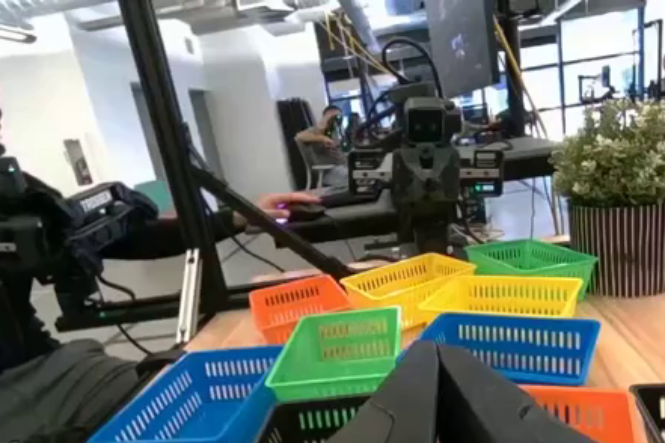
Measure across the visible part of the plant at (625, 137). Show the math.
Actual size ≈ 12.9 cm
Edge pixels: (625, 100), (625, 205)
Size in the image = 205 - 100 = 105 px
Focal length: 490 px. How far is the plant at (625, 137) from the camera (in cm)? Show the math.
Depth = focal length * actual size / size in the image = 490 * 12.9 / 105 = 60.2 cm
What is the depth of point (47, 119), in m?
4.027
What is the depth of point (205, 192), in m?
0.767
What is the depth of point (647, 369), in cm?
45.4
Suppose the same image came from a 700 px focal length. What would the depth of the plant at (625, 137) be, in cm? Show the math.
Depth = focal length * actual size / size in the image = 700 * 12.9 / 105 = 86.0 cm
